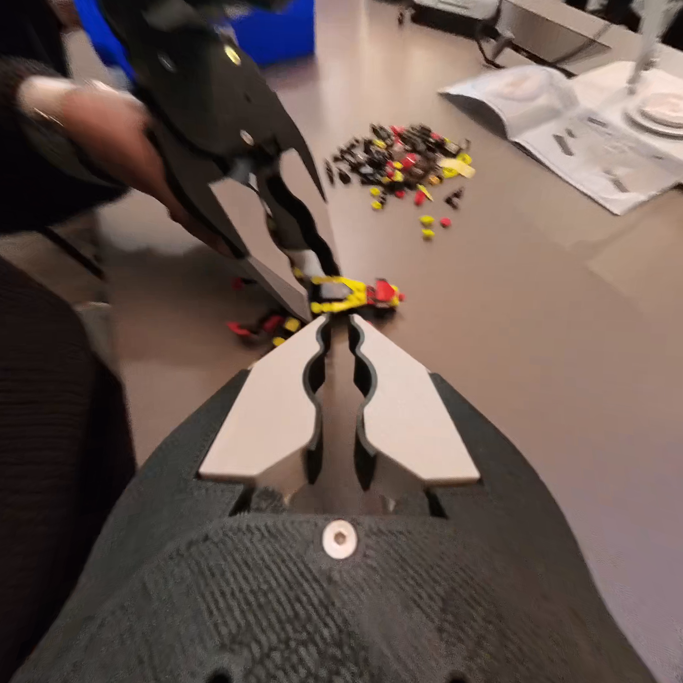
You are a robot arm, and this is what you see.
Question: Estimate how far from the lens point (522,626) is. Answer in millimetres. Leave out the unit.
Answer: 41

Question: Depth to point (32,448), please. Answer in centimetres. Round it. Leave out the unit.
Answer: 15

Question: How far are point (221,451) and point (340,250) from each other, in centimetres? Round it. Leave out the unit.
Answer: 22

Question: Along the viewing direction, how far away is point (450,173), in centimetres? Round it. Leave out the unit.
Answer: 29

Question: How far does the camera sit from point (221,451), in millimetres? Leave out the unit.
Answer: 69

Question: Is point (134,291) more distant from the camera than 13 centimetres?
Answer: yes

